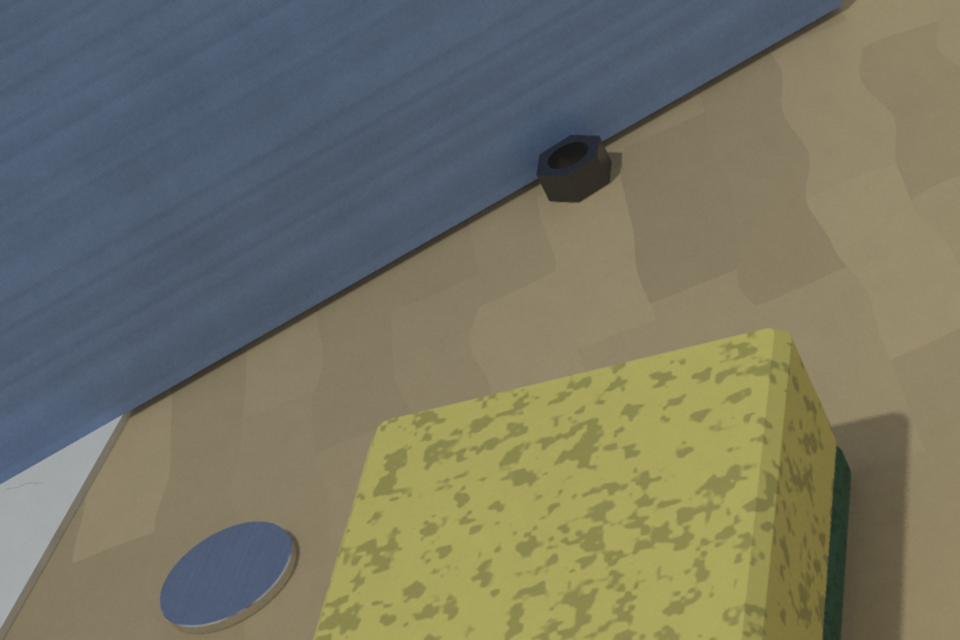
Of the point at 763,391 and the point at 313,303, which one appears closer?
the point at 763,391

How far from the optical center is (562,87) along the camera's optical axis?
0.49 meters

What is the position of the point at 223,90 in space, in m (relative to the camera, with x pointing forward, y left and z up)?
(0.473, 0.048, 0.043)

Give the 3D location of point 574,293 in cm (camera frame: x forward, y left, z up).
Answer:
(46.5, -1.7, 0.5)

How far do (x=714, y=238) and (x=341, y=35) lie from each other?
3.17 inches

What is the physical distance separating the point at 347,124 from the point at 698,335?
0.287 feet

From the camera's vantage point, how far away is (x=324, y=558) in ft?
1.42

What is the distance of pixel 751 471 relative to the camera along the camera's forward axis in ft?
1.16

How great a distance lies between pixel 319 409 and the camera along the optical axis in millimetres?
470

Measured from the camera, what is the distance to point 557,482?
369mm

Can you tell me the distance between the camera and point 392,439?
395mm

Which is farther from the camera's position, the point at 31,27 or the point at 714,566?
the point at 31,27

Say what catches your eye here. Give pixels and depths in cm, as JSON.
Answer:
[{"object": "coin", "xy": [227, 577], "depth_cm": 43.6}]

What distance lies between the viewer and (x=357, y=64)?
0.48m

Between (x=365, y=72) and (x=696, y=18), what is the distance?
2.66 inches

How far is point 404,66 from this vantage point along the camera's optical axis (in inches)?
18.97

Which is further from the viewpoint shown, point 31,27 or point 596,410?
point 31,27

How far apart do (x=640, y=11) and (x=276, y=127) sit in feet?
0.25
